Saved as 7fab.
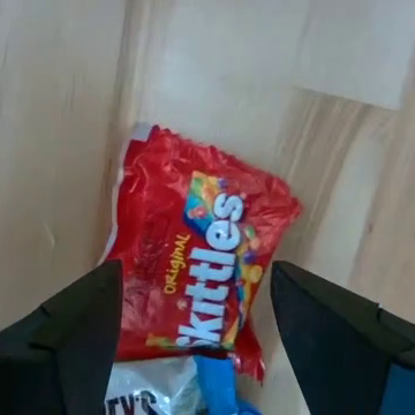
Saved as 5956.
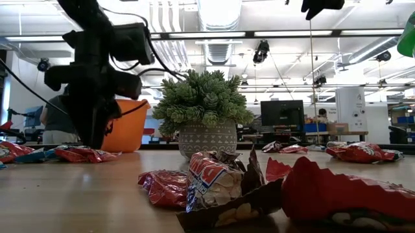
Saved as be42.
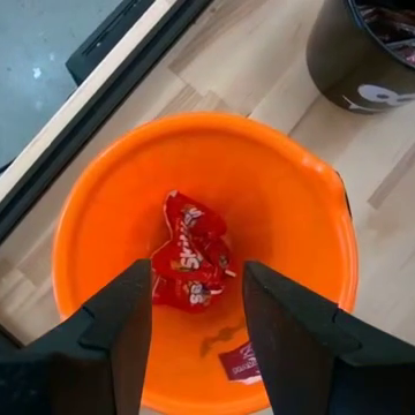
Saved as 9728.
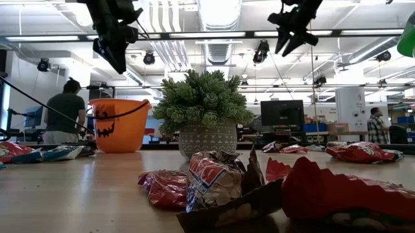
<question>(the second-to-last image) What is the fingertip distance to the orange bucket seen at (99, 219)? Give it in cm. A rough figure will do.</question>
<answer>Roughly 13 cm.</answer>
